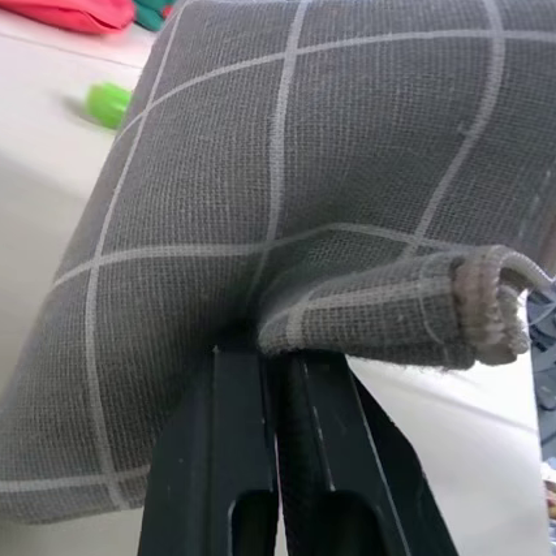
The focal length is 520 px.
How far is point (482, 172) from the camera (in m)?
0.08
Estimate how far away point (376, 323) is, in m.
0.07
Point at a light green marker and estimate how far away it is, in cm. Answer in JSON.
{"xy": [107, 104], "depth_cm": 29.7}
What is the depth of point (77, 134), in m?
0.28
